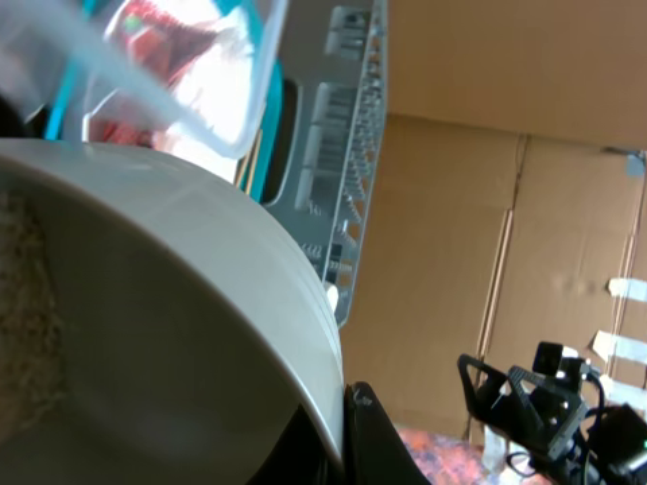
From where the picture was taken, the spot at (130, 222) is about 63 millimeters away.
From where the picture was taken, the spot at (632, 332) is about 1103 millimeters away.
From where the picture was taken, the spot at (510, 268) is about 1125 millimeters away.
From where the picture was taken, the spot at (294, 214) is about 509 millimeters away.
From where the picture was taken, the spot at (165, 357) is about 128 millimeters away.
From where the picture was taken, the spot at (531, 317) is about 1115 millimeters away.
